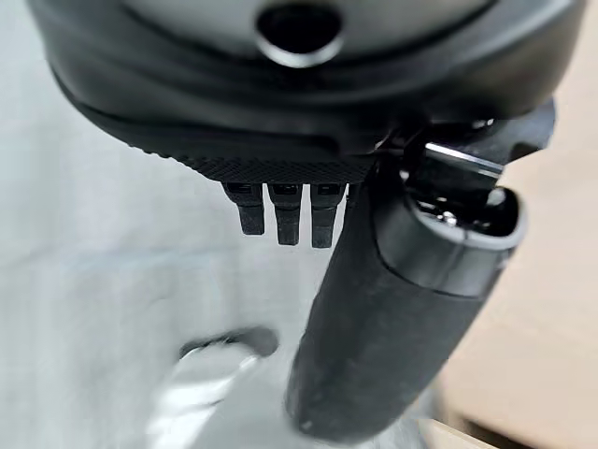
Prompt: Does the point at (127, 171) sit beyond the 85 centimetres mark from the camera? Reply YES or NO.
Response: NO

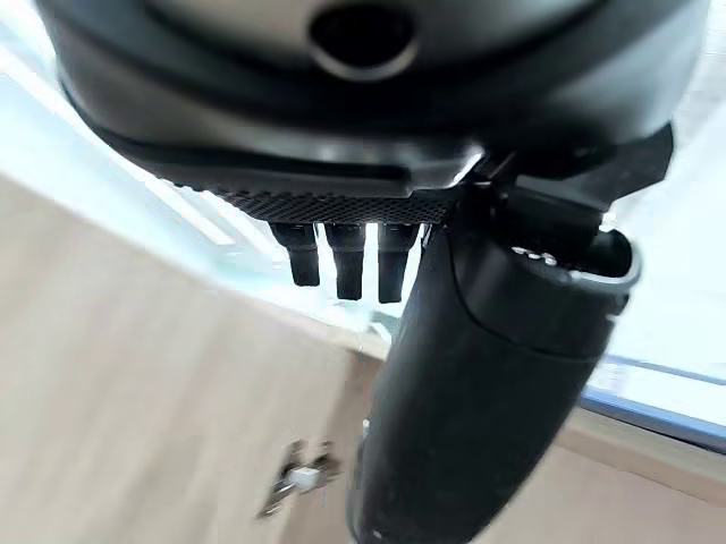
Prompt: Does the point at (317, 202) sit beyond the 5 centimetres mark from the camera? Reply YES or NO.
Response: YES

